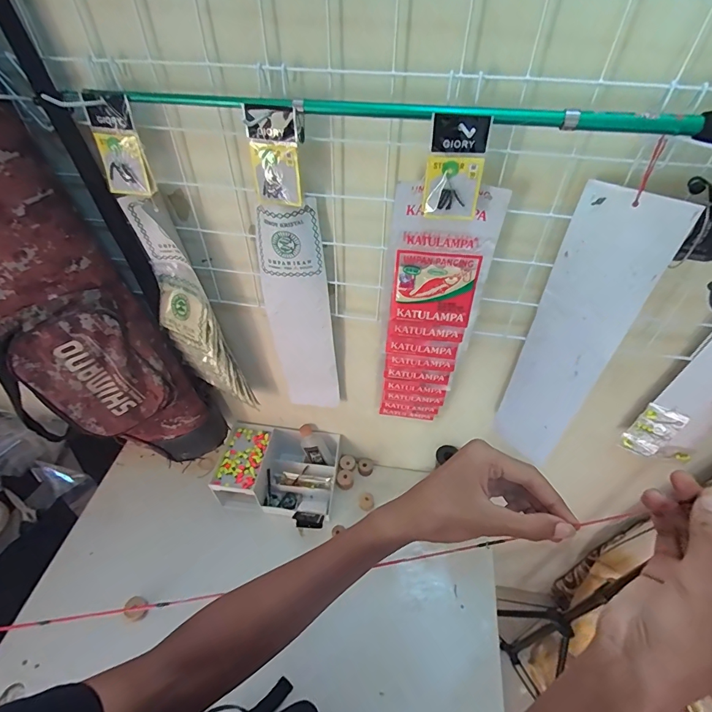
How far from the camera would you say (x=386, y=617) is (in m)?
0.683

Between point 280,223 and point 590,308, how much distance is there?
1.198ft

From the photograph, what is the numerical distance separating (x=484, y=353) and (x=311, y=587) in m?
0.423

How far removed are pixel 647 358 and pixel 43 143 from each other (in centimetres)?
80.5

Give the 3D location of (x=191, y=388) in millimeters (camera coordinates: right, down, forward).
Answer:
(-279, 56, 682)

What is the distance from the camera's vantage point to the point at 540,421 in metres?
0.583

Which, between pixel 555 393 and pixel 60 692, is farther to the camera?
pixel 555 393

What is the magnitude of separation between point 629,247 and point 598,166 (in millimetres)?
88

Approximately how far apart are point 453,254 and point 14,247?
491mm

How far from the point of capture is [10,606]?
2.259ft

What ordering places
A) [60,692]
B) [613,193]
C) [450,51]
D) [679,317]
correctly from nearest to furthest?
[60,692] → [450,51] → [613,193] → [679,317]

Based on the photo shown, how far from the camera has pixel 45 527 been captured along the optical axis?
77.2cm

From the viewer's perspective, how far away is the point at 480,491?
12.06 inches

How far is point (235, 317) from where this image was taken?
612 mm

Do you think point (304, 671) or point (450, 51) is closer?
point (450, 51)

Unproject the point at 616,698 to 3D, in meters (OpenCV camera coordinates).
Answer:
(0.159, 0.208, 0.245)

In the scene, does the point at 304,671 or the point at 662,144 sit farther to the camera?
the point at 304,671

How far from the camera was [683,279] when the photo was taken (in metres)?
0.474

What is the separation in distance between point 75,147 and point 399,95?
15.16 inches

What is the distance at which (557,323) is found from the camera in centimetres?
49.4

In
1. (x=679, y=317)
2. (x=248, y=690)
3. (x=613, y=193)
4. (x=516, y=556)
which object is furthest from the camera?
(x=516, y=556)

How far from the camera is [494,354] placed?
24.10 inches

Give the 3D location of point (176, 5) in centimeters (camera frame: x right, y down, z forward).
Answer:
(-17.0, -33.2, 38.1)
